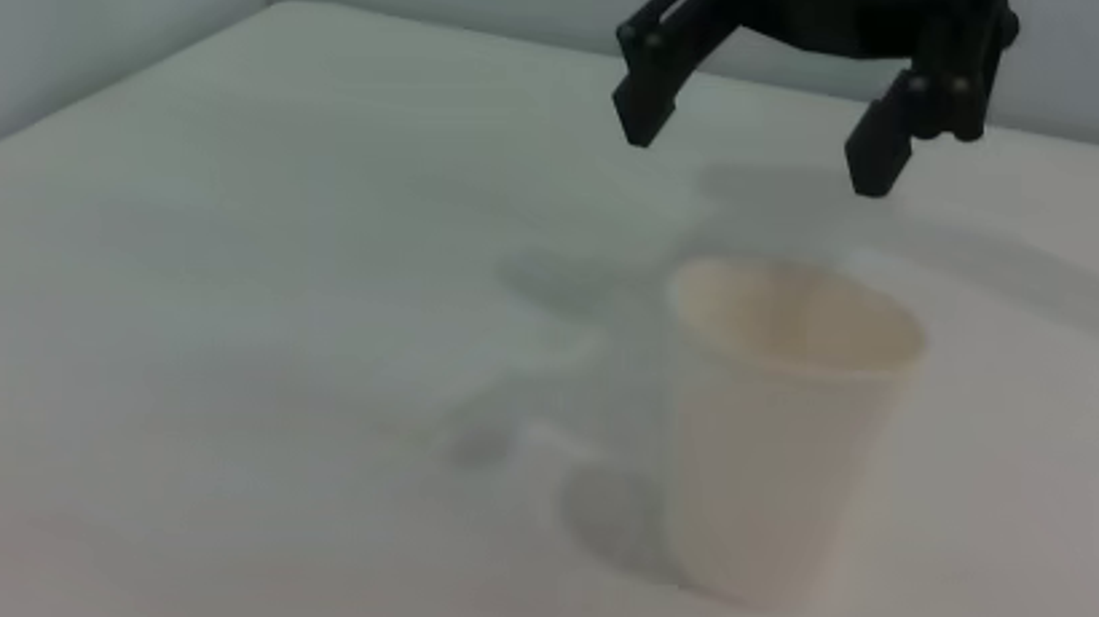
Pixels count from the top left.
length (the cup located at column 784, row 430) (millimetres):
96
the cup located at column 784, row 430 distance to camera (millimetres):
439
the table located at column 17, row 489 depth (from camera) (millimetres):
486
